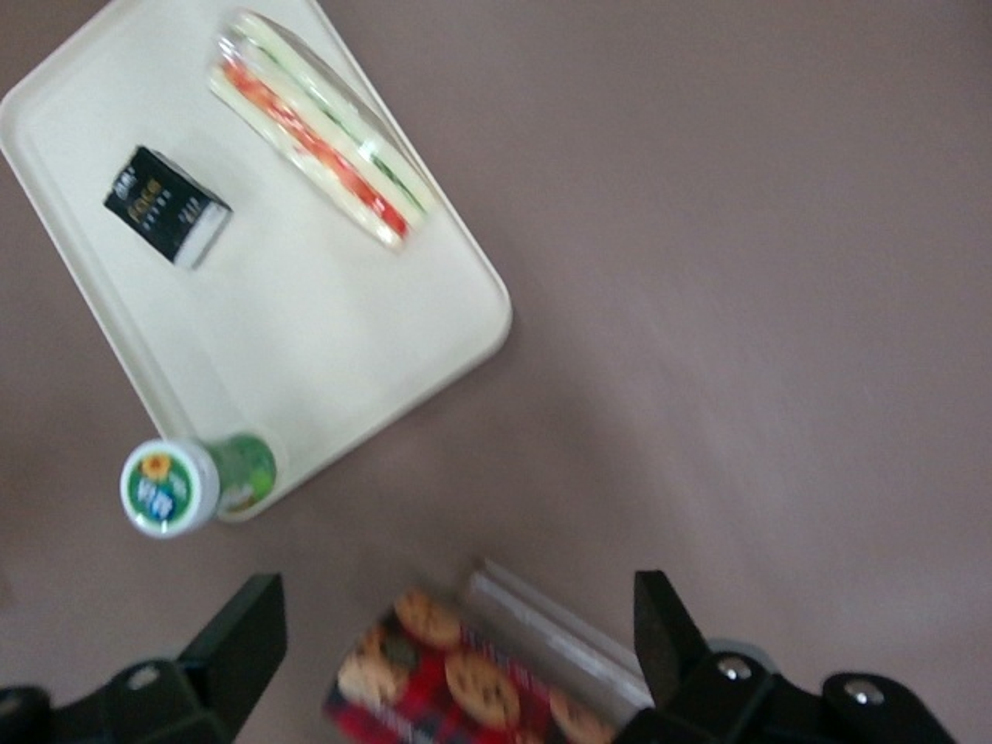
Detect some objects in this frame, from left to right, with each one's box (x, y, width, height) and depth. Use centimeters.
white tray: [0, 0, 512, 518], 42.2 cm
small black box: [104, 146, 127, 122], 41.0 cm
green bottle white cap: [119, 440, 101, 98], 34.5 cm
wrapped sandwich: [209, 11, 228, 237], 36.6 cm
red cookie box: [324, 591, 291, 153], 30.3 cm

